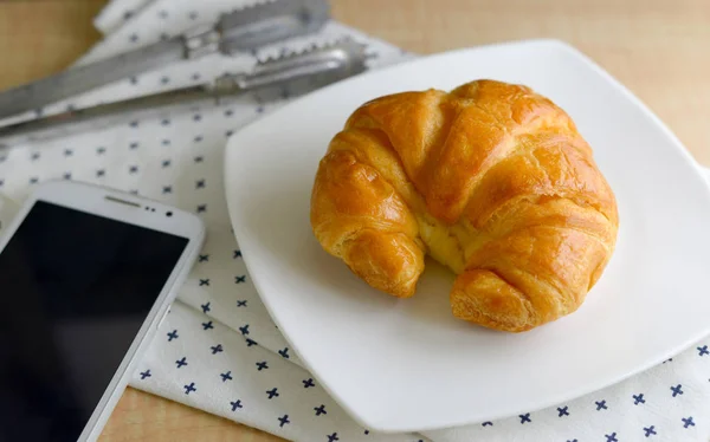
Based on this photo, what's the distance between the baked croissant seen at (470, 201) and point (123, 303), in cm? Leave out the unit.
15.1
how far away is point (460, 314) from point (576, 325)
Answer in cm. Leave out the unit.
4.9
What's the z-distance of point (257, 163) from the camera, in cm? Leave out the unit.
51.9
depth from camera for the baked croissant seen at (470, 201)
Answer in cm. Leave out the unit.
44.5
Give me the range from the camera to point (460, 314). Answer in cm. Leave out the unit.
44.4
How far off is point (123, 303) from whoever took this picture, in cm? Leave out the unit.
47.4
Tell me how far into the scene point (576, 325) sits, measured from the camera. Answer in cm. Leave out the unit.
45.4
